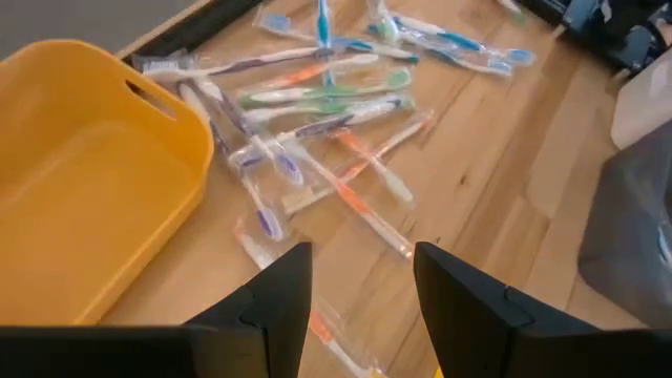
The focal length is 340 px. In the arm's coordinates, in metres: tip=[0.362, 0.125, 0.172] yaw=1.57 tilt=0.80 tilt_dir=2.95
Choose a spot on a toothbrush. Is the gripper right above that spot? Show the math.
Toothbrush: pixel (385, 231)
Where the gripper would land: (309, 310)
Error right in the image ≈ 0.067 m
Error up in the image ≈ 0.070 m
Image right, in the arm's axes = (cos(yaw), sin(yaw)) = (cos(1.57), sin(1.57)) = (0.001, 1.000)
Image up, in the arm's axes = (-sin(yaw), cos(yaw)) = (-1.000, 0.001)
Move = error right × image right + error up × image up = 0.067 × (0.001, 1.000) + 0.070 × (-1.000, 0.001) = (-0.070, 0.067) m
Goal = tip + move = (0.362, 0.125) + (-0.070, 0.067) = (0.292, 0.192) m
Length of the move = √((-0.070)² + 0.067²) = 0.097 m
Lined up (within 0.02 m)? 0.097 ≥ 0.02, so no
